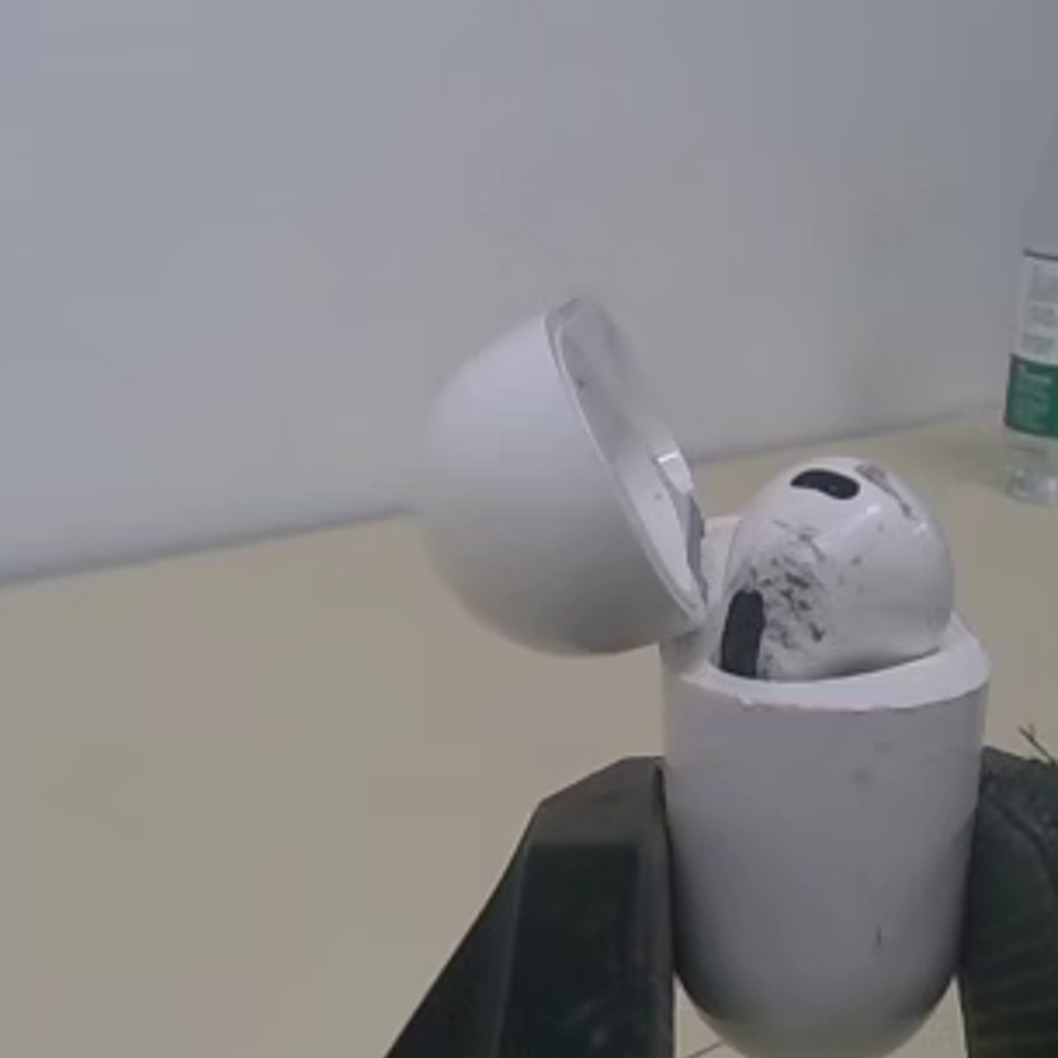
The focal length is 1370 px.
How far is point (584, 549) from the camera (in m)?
0.075
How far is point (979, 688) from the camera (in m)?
0.080
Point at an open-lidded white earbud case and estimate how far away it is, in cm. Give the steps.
Location: (820, 653)
Endpoints: (549, 312), (946, 988)
Span in pixels = sqrt((946 - 549)**2 + (988 - 312)**2) = 784 px
Actual span ~ 4.8 cm
Distance = focal length * actual span / span in pixels = 1370 * 4.8 / 784 = 8.4 cm
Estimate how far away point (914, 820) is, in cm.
8.0
